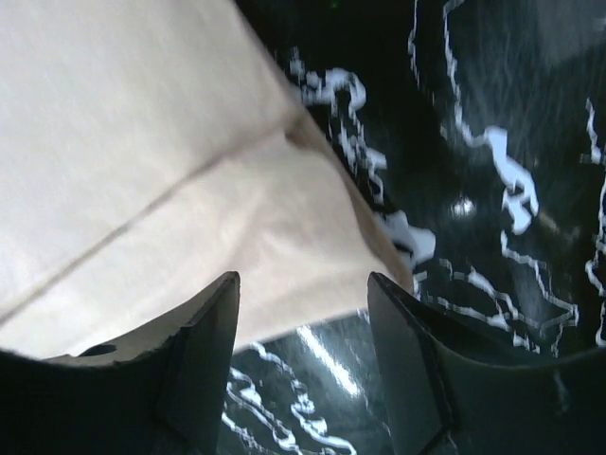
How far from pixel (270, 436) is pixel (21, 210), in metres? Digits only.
0.261

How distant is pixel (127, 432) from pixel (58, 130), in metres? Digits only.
0.162

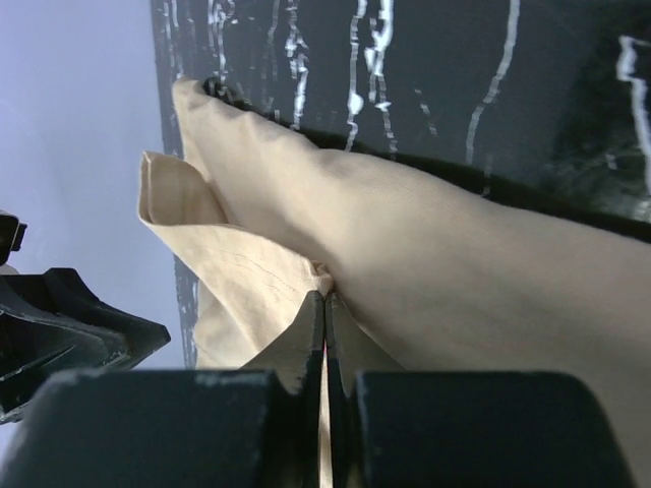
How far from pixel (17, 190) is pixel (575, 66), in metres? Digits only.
0.549

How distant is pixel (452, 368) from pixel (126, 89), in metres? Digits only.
0.485

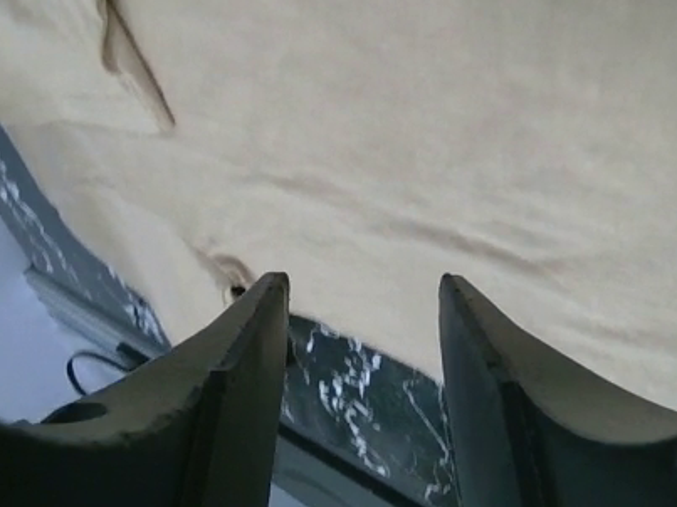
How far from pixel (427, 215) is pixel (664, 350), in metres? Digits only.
0.101

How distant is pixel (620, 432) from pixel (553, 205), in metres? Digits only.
0.168

